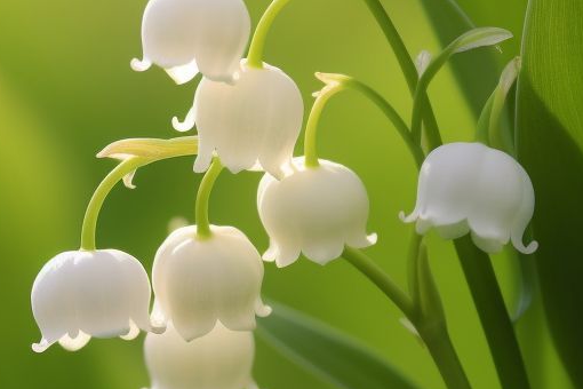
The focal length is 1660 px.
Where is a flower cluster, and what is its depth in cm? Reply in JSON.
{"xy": [288, 192], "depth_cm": 11.1}
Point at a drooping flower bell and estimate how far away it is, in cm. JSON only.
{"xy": [473, 197], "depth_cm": 10.4}
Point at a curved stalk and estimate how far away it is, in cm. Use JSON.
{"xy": [124, 173], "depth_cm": 11.6}
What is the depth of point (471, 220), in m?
0.105
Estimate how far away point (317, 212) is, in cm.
11.0
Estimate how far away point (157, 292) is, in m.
0.114
